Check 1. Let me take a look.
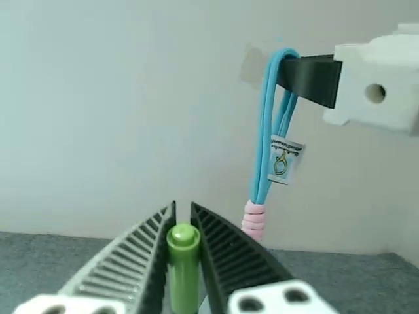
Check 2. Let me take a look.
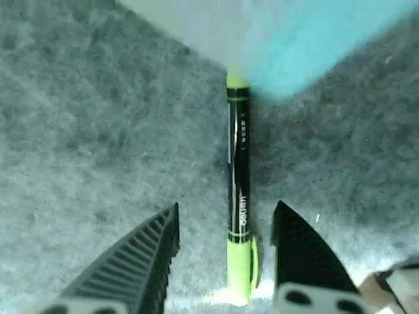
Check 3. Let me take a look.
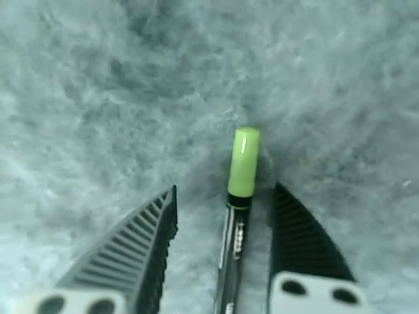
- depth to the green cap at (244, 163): 117 millimetres.
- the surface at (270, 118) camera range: 116 millimetres.
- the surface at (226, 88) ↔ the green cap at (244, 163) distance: 30 millimetres.
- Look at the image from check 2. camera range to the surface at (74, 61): 133 millimetres.
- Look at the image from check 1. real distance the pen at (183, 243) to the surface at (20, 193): 472 millimetres.
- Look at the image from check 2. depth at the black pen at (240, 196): 143 millimetres.
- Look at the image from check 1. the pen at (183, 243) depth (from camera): 107 millimetres.
